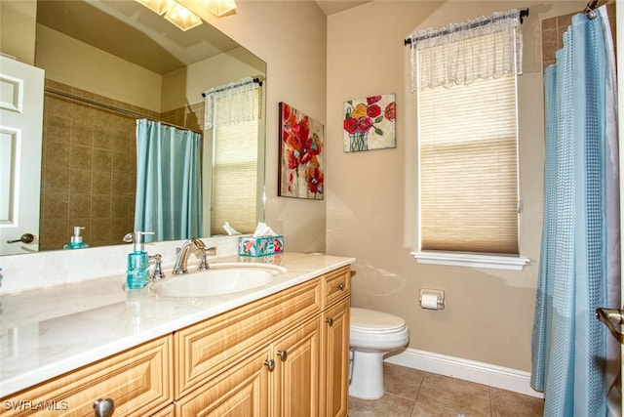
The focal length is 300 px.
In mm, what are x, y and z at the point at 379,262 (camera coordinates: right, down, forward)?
(525, 416, 2338)

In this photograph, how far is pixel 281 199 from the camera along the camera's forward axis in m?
1.99

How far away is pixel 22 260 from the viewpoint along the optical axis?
2.85ft

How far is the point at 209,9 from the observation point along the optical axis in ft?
4.71

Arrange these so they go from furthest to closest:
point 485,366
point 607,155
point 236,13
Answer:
point 485,366, point 236,13, point 607,155

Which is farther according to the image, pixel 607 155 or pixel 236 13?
pixel 236 13

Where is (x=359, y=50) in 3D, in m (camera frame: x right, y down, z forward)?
(0.38, -1.28, 2.44)

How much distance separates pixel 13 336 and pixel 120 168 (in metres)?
0.66

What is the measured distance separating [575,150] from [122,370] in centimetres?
168

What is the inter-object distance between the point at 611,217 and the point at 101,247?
1880 mm

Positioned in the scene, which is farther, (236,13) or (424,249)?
(424,249)

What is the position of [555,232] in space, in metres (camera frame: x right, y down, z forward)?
(1.17, 0.12, 1.45)

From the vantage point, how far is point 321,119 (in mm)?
2469

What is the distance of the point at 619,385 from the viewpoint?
1.14 meters

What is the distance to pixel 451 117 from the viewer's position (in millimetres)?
2105

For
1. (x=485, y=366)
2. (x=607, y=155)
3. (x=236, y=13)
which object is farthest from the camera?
(x=485, y=366)

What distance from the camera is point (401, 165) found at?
226 centimetres

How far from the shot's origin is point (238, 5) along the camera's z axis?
165 centimetres

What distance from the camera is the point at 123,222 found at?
3.63 feet

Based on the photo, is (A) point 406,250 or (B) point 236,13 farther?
(A) point 406,250

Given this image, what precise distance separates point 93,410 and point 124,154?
842 mm

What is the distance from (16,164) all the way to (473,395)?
2.47 meters

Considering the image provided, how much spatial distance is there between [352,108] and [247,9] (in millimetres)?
1058
